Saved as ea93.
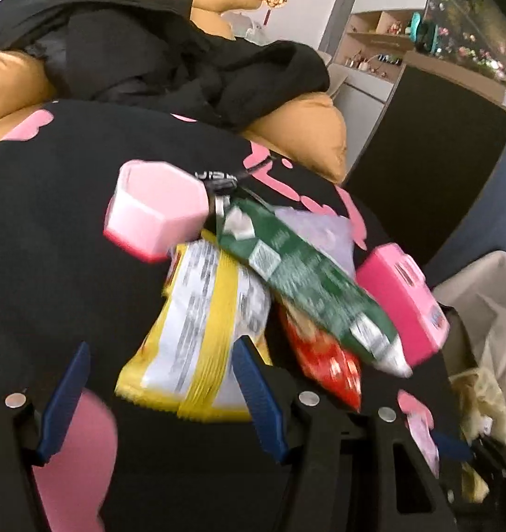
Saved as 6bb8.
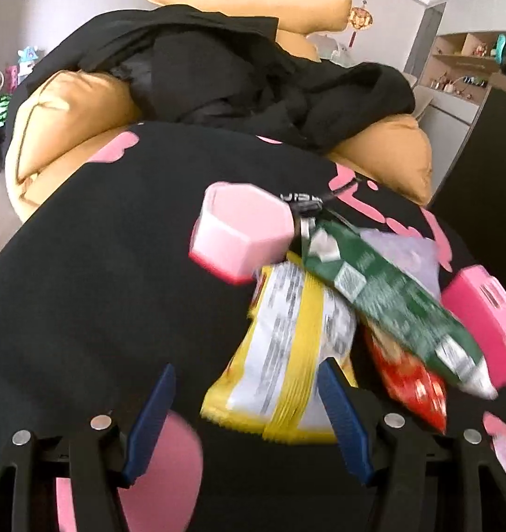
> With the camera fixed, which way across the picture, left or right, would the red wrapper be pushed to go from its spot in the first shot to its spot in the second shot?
right
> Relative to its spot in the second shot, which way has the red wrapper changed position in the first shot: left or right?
left
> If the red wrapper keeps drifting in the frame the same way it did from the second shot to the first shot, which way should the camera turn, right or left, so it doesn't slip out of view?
left
